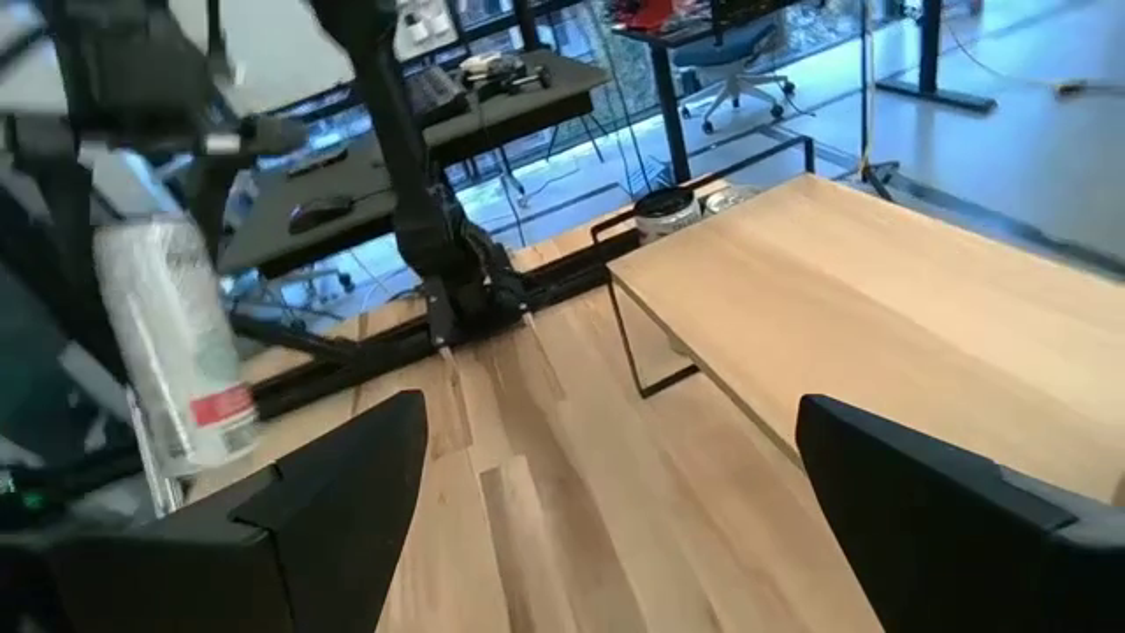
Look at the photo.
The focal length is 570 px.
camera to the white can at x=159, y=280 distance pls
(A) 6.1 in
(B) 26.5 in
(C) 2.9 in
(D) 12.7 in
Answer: D
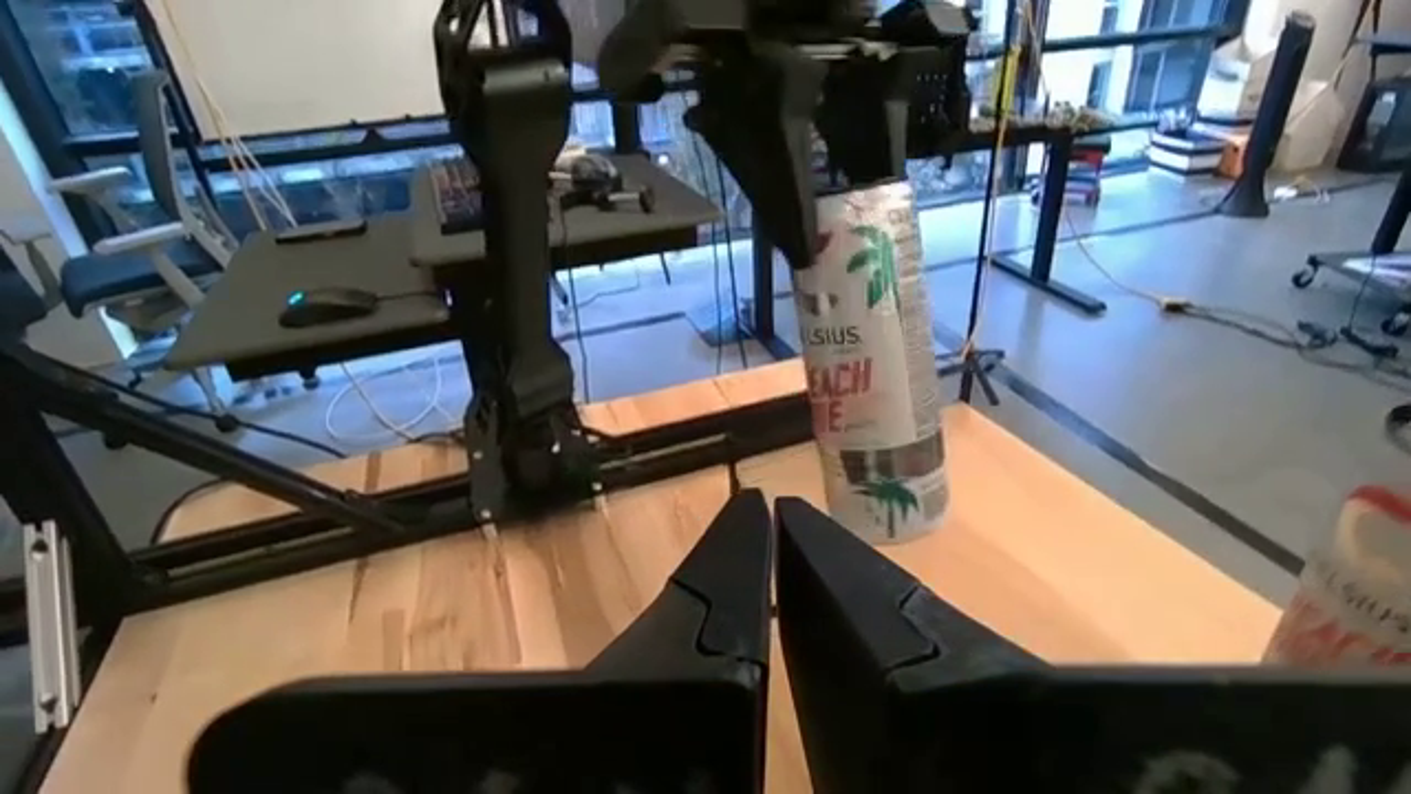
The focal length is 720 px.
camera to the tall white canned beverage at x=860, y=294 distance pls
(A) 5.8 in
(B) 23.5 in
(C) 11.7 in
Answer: C
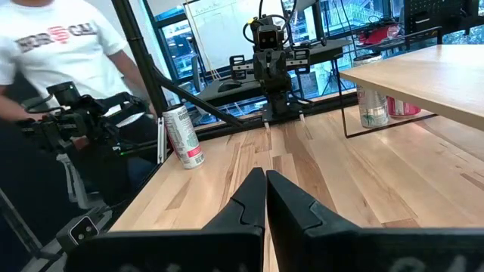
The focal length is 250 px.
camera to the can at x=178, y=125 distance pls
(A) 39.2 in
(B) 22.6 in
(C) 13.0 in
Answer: B
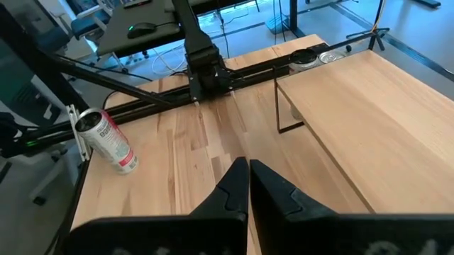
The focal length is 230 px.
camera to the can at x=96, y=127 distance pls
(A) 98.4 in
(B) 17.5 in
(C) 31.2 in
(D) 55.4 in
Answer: B
